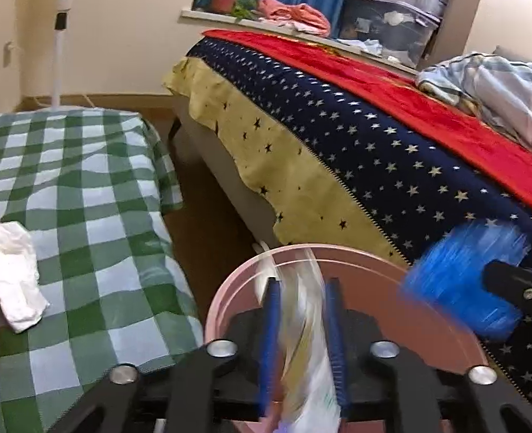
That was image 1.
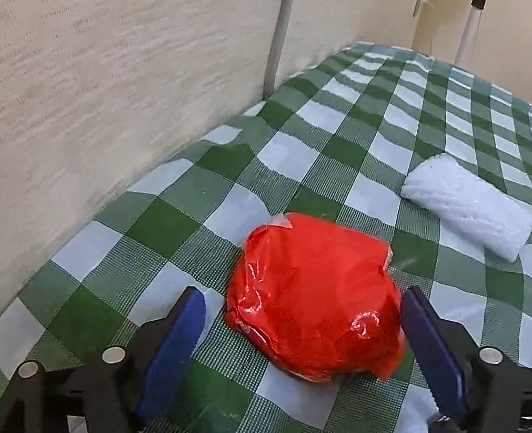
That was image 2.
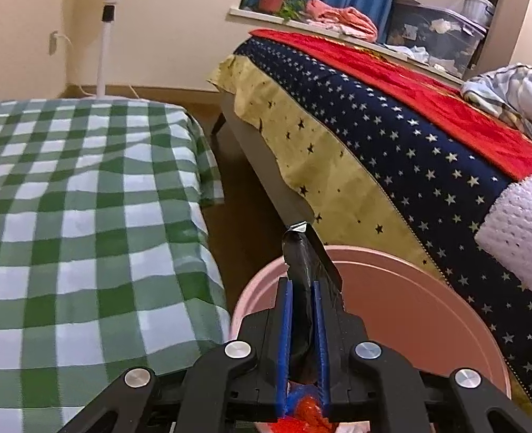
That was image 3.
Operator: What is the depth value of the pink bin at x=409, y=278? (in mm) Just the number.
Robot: 318
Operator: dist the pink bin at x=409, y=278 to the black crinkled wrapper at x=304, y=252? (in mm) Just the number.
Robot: 238
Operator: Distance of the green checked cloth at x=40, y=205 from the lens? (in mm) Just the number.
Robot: 245
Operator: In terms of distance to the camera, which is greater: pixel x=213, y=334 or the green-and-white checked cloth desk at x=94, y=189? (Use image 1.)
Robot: green-and-white checked cloth desk at x=94, y=189
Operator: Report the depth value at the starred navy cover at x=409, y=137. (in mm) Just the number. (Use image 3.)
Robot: 355
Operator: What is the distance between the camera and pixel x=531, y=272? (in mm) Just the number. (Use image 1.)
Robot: 116
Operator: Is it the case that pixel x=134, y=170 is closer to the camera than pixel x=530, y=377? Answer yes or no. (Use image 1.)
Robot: No
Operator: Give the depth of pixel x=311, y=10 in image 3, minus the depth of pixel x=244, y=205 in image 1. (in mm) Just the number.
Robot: 1001
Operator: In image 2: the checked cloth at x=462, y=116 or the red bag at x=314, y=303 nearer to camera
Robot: red bag
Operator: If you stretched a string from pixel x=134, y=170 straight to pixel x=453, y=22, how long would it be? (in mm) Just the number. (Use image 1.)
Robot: 2653
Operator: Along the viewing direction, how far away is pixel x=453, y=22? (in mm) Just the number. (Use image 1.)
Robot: 1890
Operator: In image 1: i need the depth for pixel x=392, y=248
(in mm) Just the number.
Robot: 343
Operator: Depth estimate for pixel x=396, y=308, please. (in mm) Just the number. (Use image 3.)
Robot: 327
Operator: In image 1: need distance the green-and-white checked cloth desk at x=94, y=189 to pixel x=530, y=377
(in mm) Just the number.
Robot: 459
